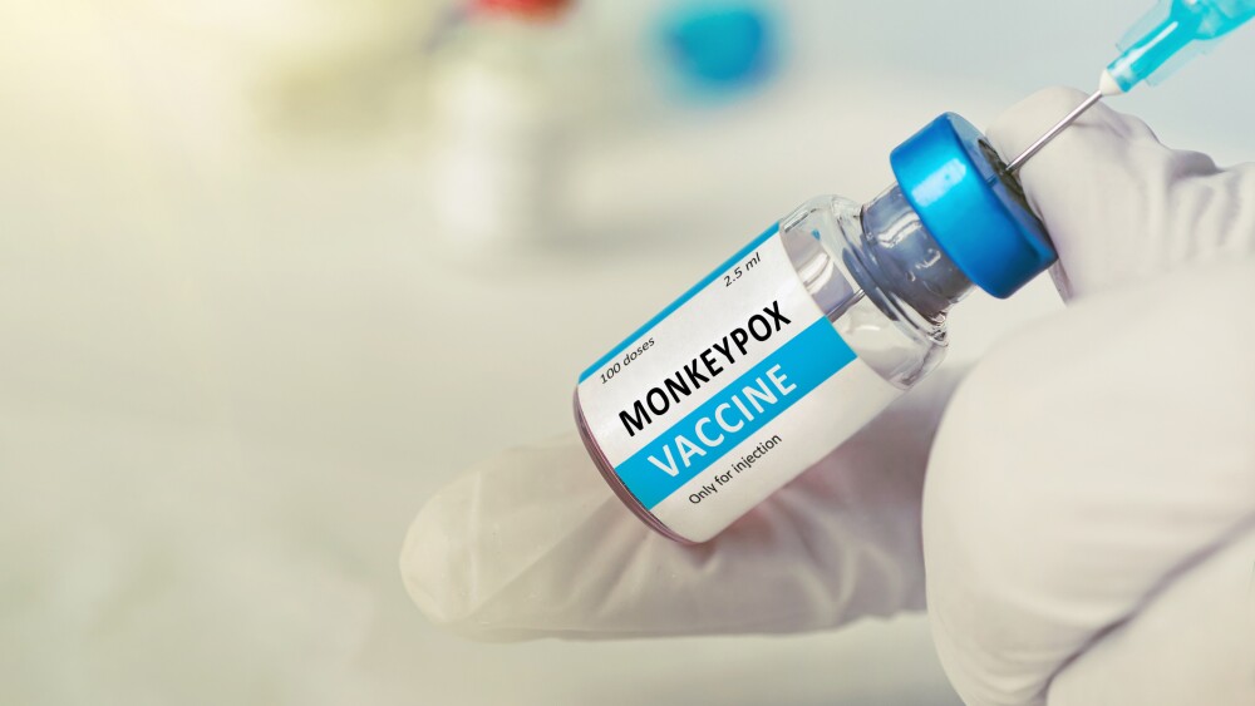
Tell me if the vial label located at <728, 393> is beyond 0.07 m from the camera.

yes

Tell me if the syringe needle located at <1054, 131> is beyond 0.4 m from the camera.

no

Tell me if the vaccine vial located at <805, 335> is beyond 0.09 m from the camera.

yes

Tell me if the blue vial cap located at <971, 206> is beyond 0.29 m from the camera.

no

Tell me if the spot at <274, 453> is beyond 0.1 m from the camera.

yes

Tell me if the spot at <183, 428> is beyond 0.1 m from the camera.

yes

